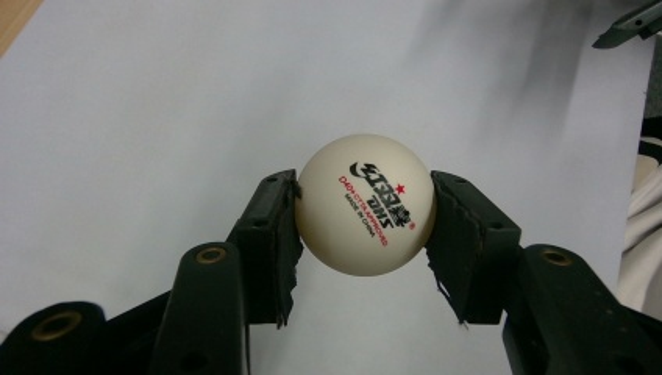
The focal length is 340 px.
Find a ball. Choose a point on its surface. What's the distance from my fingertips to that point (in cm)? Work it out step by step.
Where the fingertips would meet: at (359, 210), depth ≈ 11.4 cm
Ball: at (364, 207), depth ≈ 7.4 cm
Ahead = object depth - fingertip depth = 7.4 - 11.4 = -4.0 cm
Right of the fingertips ≈ -0.2 cm
Down from the fingertips ≈ -0.3 cm
Straight-line distance = √(ahead² + right² + down²) = √((-4.0)² + (-0.2)² + (-0.3)²) = 4.0 cm
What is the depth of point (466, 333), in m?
0.227
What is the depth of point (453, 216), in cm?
7.5
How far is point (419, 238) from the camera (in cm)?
7.8
